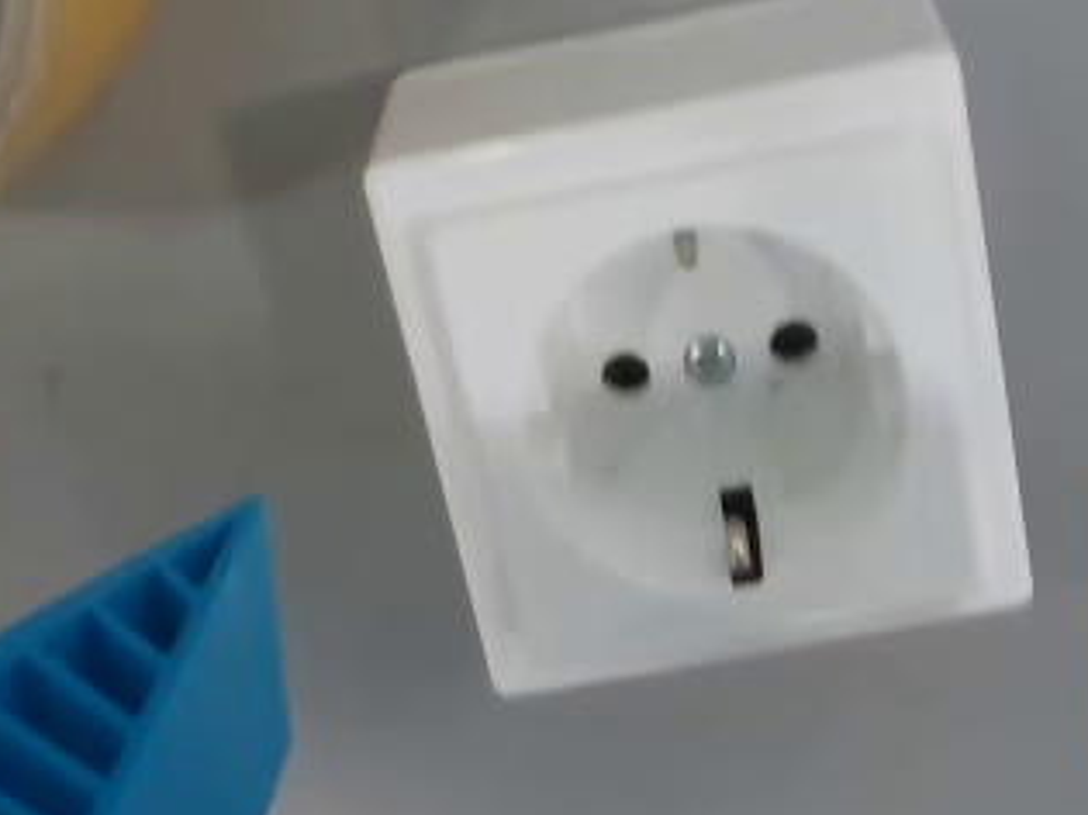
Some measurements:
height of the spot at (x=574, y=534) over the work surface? It's 0.046 m up.
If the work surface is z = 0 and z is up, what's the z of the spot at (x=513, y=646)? Its height is 0.047 m.
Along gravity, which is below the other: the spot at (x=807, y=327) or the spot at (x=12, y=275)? The spot at (x=12, y=275) is lower.
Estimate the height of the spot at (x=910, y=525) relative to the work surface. Its height is 0.048 m.
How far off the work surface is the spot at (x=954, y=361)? It's 0.048 m up.
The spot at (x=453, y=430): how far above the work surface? Its height is 0.046 m.
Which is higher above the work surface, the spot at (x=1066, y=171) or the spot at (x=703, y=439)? The spot at (x=703, y=439) is higher.
